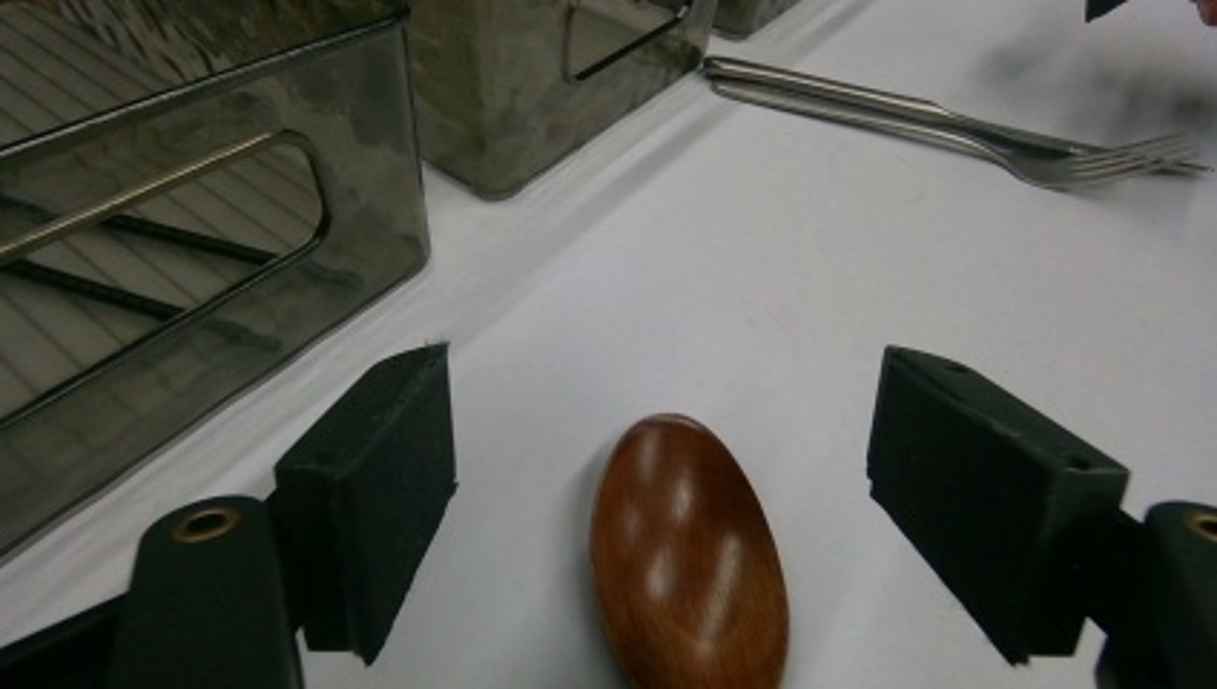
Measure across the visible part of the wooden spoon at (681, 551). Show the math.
Physical size ≈ 4.2 cm
Opposite edges: (589, 551), (776, 551)
Size in the image = 776 - 589 = 187 px
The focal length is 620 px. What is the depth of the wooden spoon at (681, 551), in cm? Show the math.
Distance = focal length · physical size / size in the image = 620 · 4.2 / 187 = 13.9 cm
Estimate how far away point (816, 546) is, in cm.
15.2
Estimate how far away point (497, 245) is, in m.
0.21
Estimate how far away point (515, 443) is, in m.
0.16
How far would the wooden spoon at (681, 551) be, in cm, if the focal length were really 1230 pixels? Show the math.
Distance = focal length · physical size / size in the image = 1230 · 4.2 / 187 = 27.6 cm
